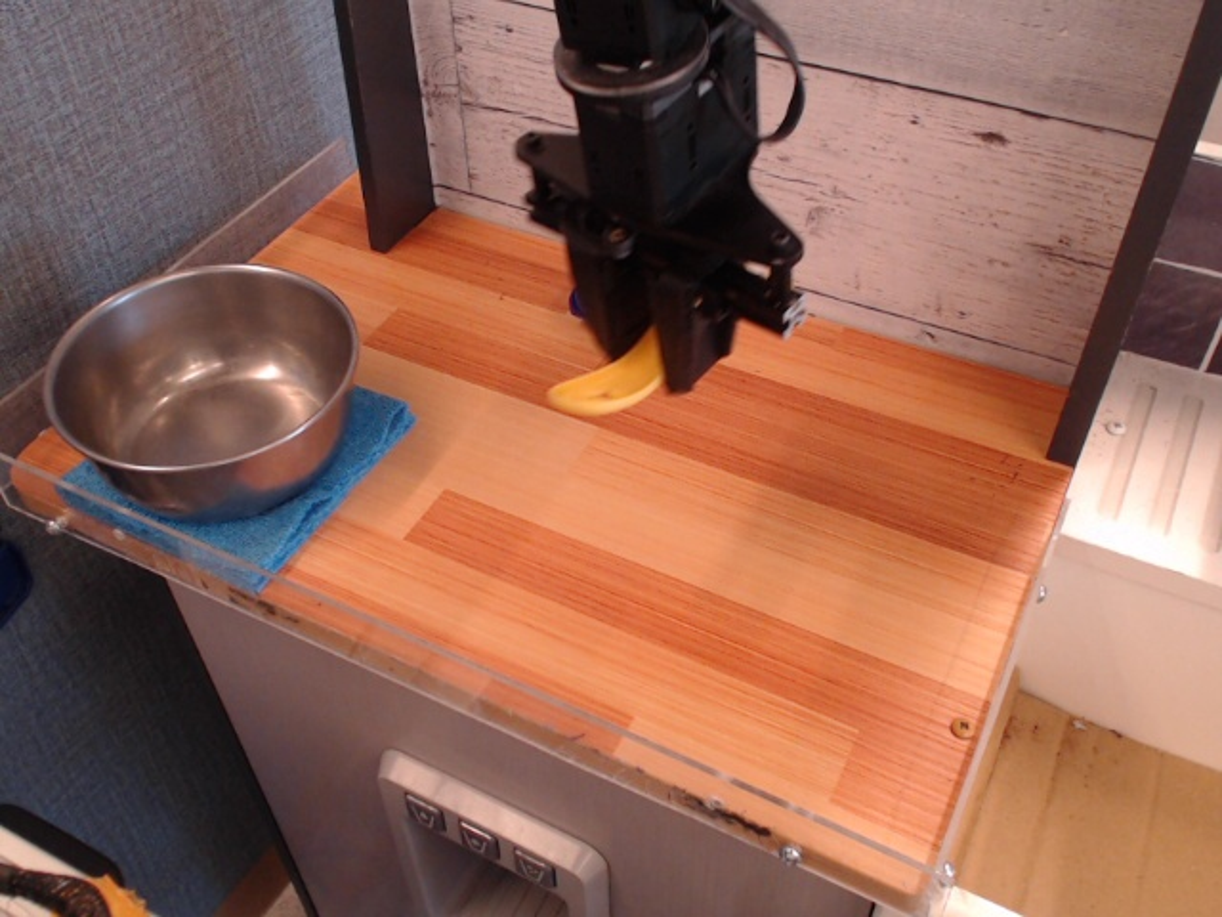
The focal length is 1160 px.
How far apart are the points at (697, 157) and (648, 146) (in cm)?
2.2
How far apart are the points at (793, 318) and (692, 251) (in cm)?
3.4
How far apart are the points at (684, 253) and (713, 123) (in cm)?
3.6
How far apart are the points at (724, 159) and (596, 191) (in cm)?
3.7
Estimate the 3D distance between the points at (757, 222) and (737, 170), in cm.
2.4
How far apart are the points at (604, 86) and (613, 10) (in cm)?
1.9
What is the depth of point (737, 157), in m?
0.34
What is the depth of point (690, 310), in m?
0.33
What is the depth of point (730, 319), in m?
0.36
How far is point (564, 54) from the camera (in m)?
0.30
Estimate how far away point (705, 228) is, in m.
0.32
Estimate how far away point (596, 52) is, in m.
0.29
